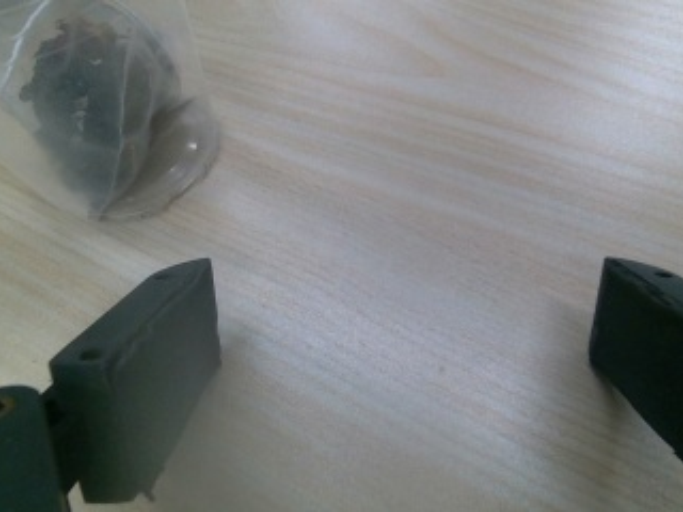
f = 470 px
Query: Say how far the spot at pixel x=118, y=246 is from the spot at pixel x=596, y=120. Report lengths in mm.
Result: ~138 millimetres
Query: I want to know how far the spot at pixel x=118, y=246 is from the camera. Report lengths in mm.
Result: ~119 millimetres
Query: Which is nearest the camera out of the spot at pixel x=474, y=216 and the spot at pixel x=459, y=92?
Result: the spot at pixel x=474, y=216
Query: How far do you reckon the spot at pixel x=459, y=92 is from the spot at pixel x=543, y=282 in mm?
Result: ~66 millimetres
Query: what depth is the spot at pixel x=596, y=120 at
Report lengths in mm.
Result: ~133 millimetres
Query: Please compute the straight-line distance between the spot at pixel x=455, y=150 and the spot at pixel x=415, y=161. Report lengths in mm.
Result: ~12 millimetres
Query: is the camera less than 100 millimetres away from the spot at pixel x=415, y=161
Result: no
